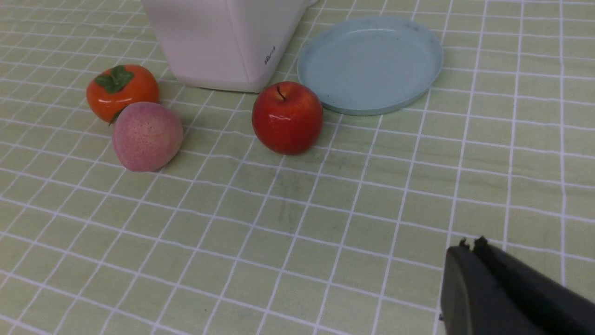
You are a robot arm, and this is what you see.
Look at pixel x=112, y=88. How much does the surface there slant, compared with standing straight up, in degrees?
80
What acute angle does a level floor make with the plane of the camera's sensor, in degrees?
40
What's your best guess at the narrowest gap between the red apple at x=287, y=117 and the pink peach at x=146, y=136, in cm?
9
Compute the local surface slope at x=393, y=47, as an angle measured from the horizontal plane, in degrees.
0
